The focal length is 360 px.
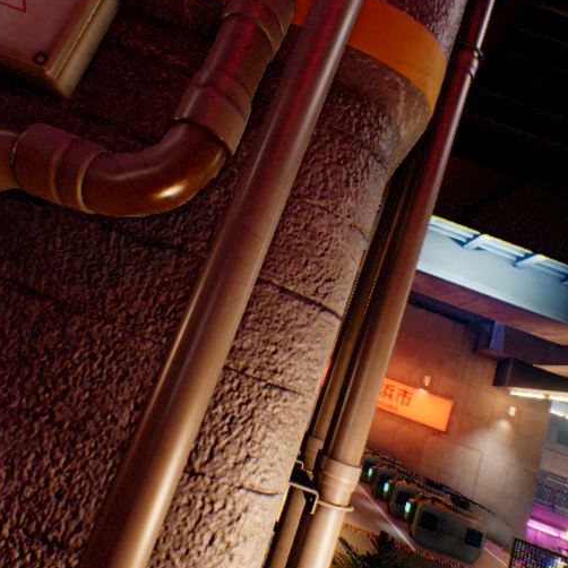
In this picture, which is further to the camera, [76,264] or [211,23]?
[211,23]

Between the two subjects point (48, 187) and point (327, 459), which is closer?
point (48, 187)

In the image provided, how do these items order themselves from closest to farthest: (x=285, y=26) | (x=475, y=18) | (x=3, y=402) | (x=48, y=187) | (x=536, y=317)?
(x=48, y=187) < (x=3, y=402) < (x=285, y=26) < (x=475, y=18) < (x=536, y=317)

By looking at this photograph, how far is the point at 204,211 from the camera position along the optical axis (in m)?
1.58

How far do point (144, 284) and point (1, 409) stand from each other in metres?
0.70

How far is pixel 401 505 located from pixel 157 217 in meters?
13.3

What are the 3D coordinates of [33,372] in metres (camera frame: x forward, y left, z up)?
(1.38, 0.97, -0.35)

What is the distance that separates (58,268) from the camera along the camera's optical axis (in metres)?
1.47

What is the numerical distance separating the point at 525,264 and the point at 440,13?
11.9 m

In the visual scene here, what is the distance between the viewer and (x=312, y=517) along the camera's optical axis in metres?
1.76

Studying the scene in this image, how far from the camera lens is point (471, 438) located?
1827 centimetres

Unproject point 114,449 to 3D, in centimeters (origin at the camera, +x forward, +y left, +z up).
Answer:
(134, 64, -63)

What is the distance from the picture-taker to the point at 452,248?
475 inches

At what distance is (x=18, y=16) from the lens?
150cm

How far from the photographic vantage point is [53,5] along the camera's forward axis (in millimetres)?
1528

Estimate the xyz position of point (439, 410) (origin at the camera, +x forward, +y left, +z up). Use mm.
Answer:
(18262, -7880, -6426)

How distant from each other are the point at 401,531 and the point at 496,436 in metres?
10.9

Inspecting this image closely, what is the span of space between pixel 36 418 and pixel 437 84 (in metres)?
2.41

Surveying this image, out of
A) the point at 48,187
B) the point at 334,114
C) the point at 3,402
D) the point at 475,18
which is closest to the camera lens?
the point at 48,187

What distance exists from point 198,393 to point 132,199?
70cm

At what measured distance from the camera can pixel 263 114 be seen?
1.70 metres

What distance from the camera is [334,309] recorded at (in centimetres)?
164

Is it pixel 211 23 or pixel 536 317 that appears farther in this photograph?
pixel 536 317
